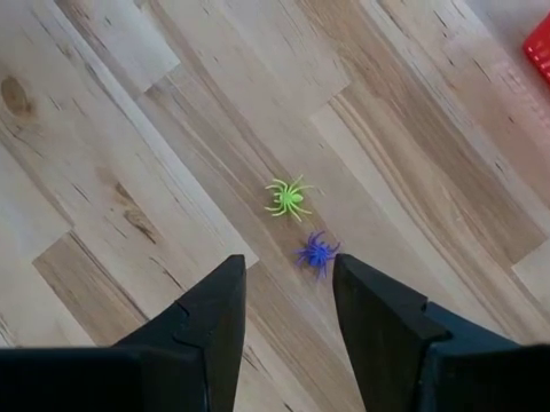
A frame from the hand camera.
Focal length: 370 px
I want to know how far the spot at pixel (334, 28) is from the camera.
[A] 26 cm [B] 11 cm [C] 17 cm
[A]
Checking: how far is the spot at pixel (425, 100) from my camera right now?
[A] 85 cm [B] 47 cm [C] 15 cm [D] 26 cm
[D]
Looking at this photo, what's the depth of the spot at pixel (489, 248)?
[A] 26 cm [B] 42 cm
[A]
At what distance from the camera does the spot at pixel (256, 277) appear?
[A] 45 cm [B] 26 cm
[B]
